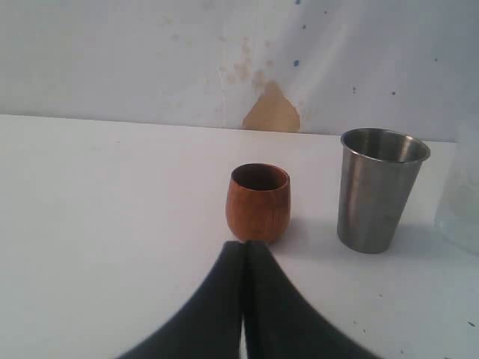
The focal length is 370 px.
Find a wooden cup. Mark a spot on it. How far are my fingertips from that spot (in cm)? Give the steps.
Where the fingertips would meet: pixel (243, 261), depth ≈ 12.0 cm
Wooden cup: pixel (258, 202), depth ≈ 37.5 cm
Ahead = object depth - fingertip depth = 37.5 - 12.0 = 25.5 cm
Right of the fingertips ≈ 1.9 cm
Down from the fingertips ≈ 0.8 cm
Distance = √(ahead² + right² + down²) = √(25.5² + 1.9² + 0.8²) = 25.6 cm
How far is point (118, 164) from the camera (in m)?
0.572
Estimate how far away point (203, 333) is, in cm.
6.7
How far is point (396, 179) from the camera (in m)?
0.344
